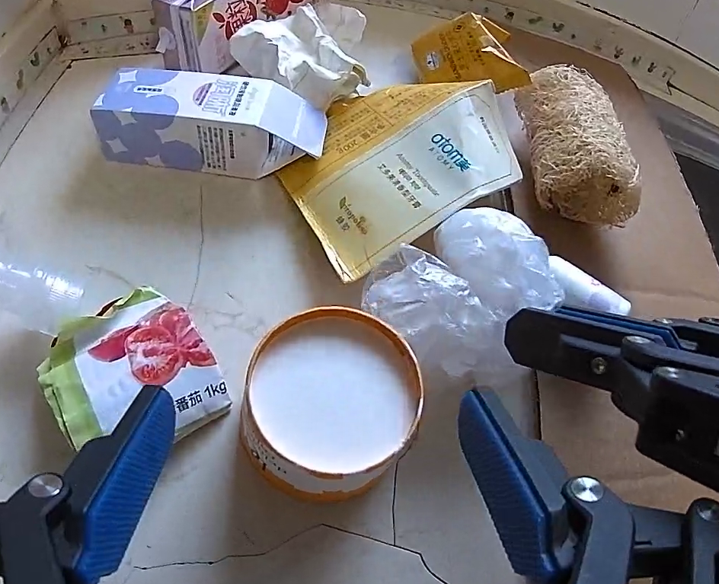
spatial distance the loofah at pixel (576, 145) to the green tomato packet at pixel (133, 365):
0.210 m
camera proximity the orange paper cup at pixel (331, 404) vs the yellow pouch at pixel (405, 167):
the orange paper cup
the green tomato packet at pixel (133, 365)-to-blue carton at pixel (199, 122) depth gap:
0.045 m
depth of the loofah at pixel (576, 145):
0.199 m
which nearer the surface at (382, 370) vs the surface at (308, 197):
the surface at (382, 370)
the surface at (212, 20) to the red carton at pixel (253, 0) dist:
0.035 m
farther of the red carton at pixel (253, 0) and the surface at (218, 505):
the red carton at pixel (253, 0)
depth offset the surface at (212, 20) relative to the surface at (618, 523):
0.148 m
